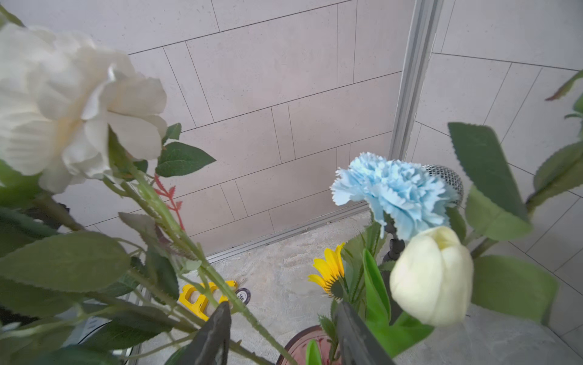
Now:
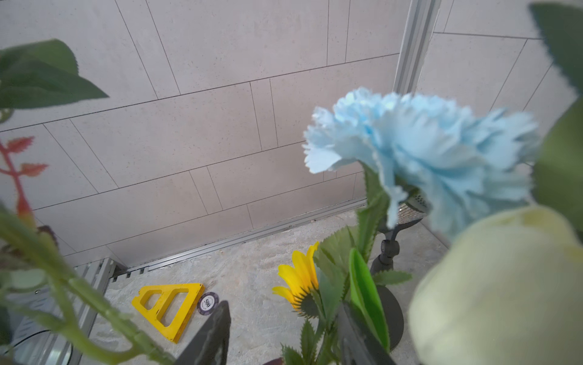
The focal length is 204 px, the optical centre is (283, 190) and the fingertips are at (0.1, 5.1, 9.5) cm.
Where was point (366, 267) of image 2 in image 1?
[374, 261]
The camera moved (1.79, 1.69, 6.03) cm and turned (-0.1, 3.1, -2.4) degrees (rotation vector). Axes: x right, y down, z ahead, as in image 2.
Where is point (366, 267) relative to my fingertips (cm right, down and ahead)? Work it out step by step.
Same point in image 1: (374, 261)
Lens distortion: small, but non-square pixels can throw off triangulation
Estimated depth ≈ 8.3 cm
Right of the camera ≈ 3.4 cm
Down from the camera ≈ 2.9 cm
Offset = (right, down, depth) − fingertips = (3.4, 2.9, 8.3) − (0.1, 5.1, 9.5) = (3.3, -2.2, -1.2) cm
Is that point where the fingertips would close? no
